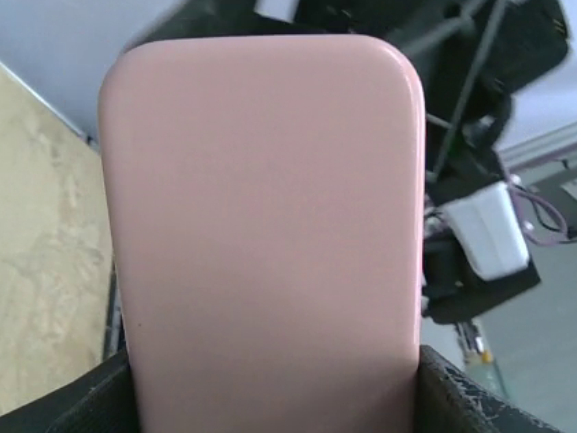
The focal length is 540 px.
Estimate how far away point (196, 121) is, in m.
0.107
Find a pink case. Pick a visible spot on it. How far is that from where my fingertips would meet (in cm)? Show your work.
Where the fingertips would meet: pixel (284, 356), depth ≈ 14.8 cm
Pink case: pixel (262, 158), depth ≈ 11.0 cm
Ahead = object depth - fingertip depth = 11.0 - 14.8 = -3.8 cm
Right of the fingertips ≈ -0.2 cm
Down from the fingertips ≈ -4.7 cm
Straight-line distance = √(ahead² + right² + down²) = √((-3.8)² + (-0.2)² + (-4.7)²) = 6.0 cm
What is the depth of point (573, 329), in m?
3.537
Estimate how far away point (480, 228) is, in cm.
44.4
